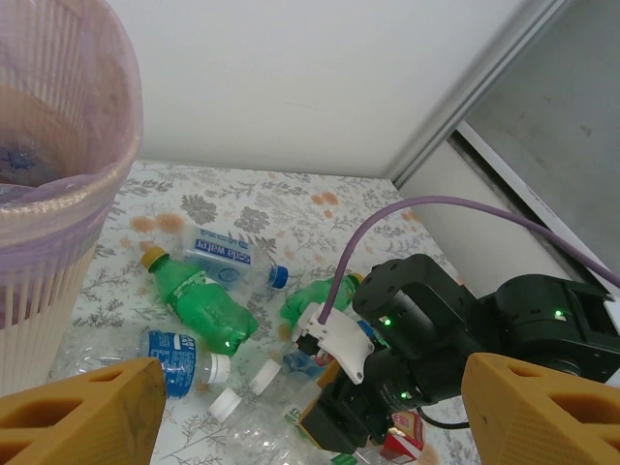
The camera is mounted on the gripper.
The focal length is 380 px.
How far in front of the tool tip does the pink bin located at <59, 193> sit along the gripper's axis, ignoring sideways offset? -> 6.7 centimeters
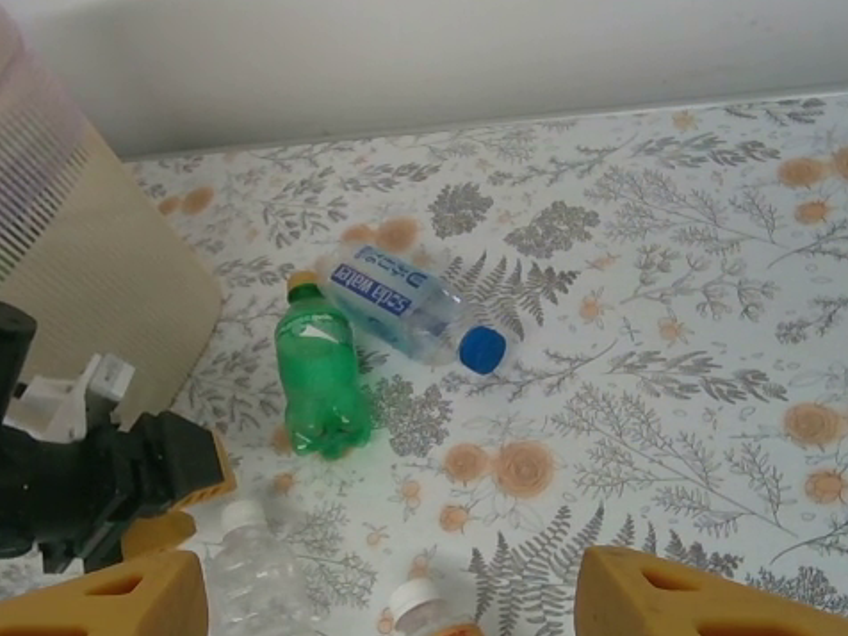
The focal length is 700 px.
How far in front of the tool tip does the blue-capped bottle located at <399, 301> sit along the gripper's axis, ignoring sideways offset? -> 39.8 centimeters
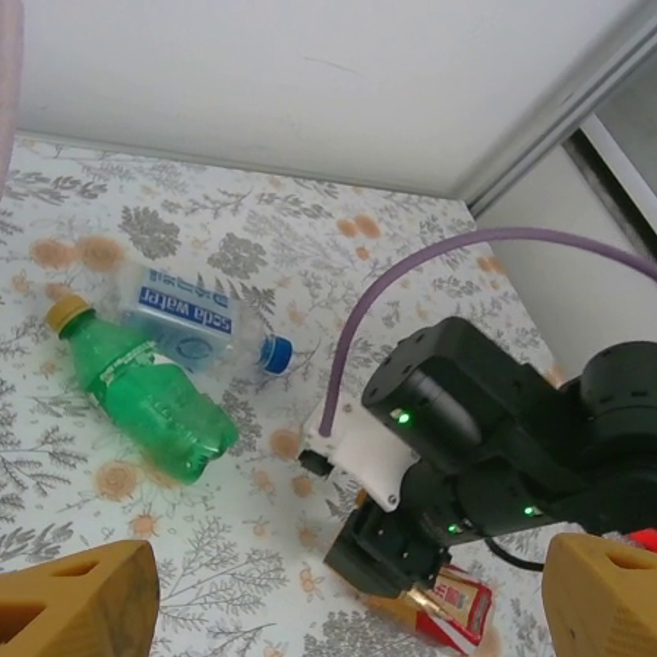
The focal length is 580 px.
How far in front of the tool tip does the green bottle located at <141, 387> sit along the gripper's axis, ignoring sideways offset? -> 27.7 centimeters
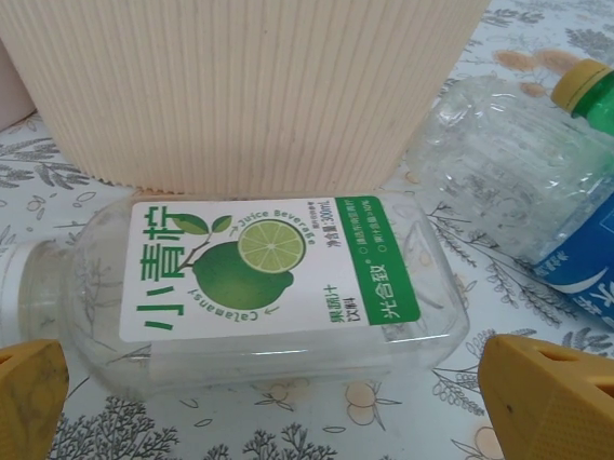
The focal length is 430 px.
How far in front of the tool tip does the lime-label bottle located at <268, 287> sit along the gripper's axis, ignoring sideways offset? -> 4.2 centimeters
